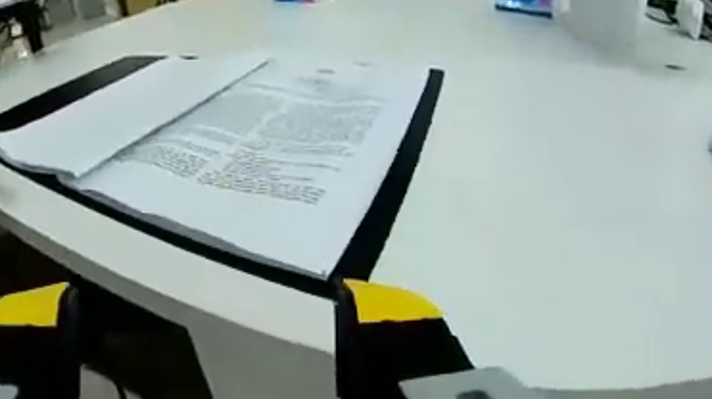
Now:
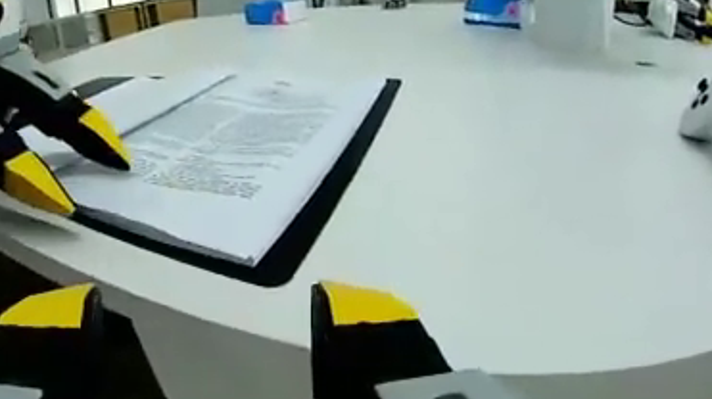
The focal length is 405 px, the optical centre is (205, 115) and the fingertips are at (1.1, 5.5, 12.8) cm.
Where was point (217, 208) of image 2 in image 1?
[282, 214]
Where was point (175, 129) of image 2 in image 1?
[220, 120]
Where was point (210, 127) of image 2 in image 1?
[257, 119]
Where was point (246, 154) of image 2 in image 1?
[301, 152]
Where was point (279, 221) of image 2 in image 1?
[347, 232]
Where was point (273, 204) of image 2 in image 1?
[340, 213]
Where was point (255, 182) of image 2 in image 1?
[316, 185]
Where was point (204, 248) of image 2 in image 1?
[271, 260]
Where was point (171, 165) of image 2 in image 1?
[223, 162]
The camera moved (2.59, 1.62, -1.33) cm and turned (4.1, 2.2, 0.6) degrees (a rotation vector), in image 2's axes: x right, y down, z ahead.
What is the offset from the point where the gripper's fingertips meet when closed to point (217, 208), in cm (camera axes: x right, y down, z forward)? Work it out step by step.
Same point in image 1: (282, 214)
Lens distortion: small
Without the rotation = (282, 214) rotated by (-4.1, -2.2, -0.6) degrees = (269, 244)
Parallax in x = 269 − 217 = 52 px
Pixels from centre = 269 − 205 = 64 px
Depth = (focal length × move right − pixels from centre × move ahead) ÷ parallax = (405 × 2.59 − 64 × (-1.33)) ÷ 52 = (1048.95 − (-85.12)) ÷ 52 = 1134.07 ÷ 52 = 21.8 cm
Right of the camera = (x − centre x) × depth ÷ focal length = (217 − 205) × 21.8 ÷ 405 = 0.6 cm
Down from the camera = (y − centre y) × depth ÷ focal length = (208 − 115) × 21.8 ÷ 405 = 5.0 cm
From the fingertips = (right, down, depth) − fingertips = (0.6, 5.0, 21.8) − (1.1, 5.5, 12.8) = (-0.5, -0.5, 9.0) cm
Would closing now pinch that exact spot? no
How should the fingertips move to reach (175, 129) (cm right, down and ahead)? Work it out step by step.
Same point in image 1: (220, 120)
Lens distortion: small
Without the rotation = (220, 120) rotated by (-4.1, -2.2, -0.6) degrees = (205, 149)
Parallax in x = 205 − 175 = 30 px
Pixels from centre = 205 − 205 = 0 px
Depth = (focal length × move right − pixels from centre × move ahead) ÷ parallax = (405 × 2.59 − 0 × (-1.33)) ÷ 30 = (1048.95 − 0) ÷ 30 = 1048.95 ÷ 30 = 35.0 cm
Right of the camera = (x − centre x) × depth ÷ focal length = (175 − 205) × 35.0 ÷ 405 = -2.6 cm
Down from the camera = (y − centre y) × depth ÷ focal length = (129 − 115) × 35.0 ÷ 405 = 1.2 cm
From the fingertips = (right, down, depth) − fingertips = (-2.6, 1.2, 35.0) − (1.1, 5.5, 12.8) = (-3.7, -4.3, 22.2) cm
Would closing now pinch that exact spot? no
